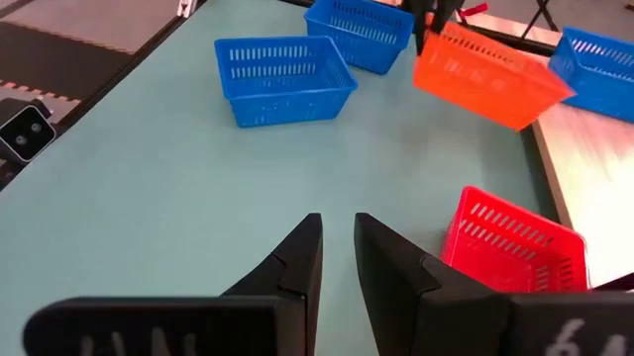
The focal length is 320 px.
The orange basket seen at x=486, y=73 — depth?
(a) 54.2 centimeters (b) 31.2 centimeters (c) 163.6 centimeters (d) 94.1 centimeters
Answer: (b)
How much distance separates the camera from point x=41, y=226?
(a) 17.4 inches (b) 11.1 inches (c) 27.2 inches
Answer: (b)
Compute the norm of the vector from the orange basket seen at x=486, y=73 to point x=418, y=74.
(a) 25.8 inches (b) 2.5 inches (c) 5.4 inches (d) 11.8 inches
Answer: (b)
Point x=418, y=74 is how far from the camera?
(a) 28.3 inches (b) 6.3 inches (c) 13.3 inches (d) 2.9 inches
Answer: (c)
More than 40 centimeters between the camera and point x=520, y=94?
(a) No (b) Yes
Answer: (a)
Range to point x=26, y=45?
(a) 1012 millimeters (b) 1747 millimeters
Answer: (b)
